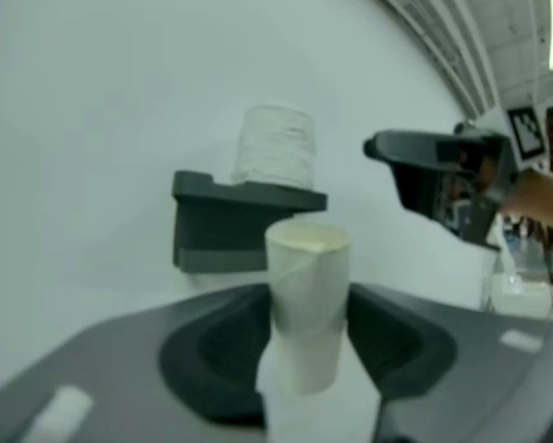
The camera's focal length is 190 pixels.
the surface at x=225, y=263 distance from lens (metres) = 0.182
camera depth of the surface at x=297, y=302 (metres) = 0.089
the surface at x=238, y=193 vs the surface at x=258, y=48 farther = surface at x=258, y=48
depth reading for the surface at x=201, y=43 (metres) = 0.236
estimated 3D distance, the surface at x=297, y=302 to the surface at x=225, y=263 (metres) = 0.109
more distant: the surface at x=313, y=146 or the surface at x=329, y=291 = surface at x=313, y=146
